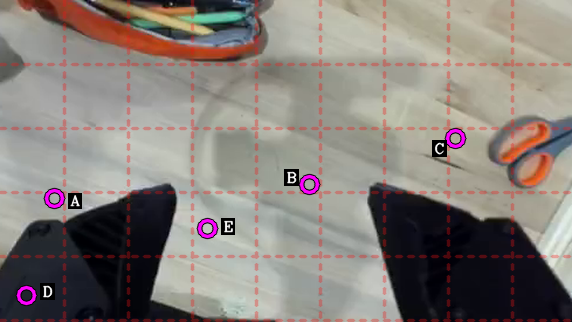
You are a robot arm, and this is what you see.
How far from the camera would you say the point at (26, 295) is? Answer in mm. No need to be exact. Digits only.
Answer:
111
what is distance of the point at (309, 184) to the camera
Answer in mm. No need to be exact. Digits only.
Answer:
481
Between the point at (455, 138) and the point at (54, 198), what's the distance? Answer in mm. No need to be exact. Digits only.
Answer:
446
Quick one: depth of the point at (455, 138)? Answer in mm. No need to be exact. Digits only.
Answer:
488
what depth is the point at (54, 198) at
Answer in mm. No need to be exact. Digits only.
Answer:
452
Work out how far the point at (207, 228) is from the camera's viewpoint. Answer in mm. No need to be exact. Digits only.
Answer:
478
